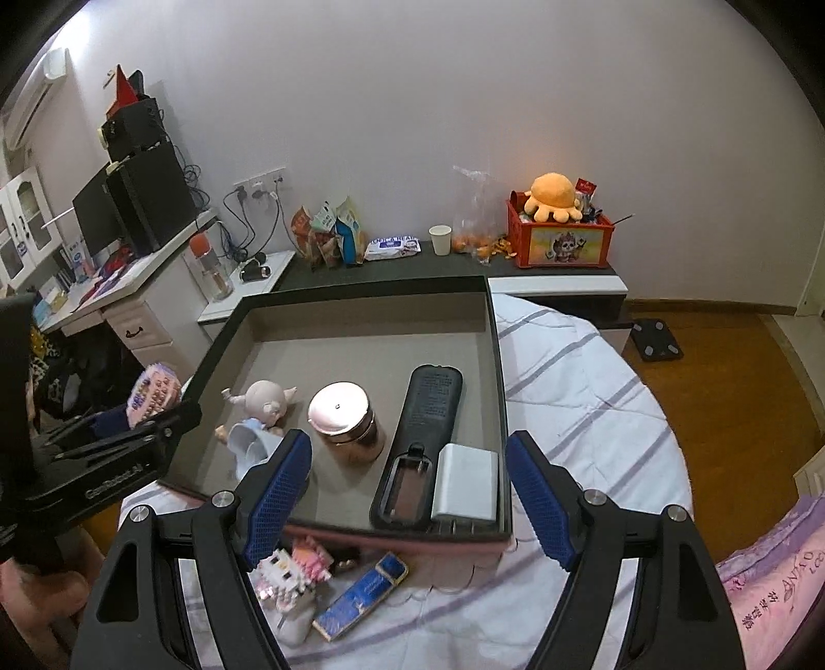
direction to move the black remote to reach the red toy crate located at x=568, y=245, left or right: right
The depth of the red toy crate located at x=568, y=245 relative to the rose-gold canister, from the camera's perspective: farther.
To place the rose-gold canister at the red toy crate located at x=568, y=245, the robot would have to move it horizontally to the right in the image.
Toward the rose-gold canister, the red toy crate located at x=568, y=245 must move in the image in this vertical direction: down.
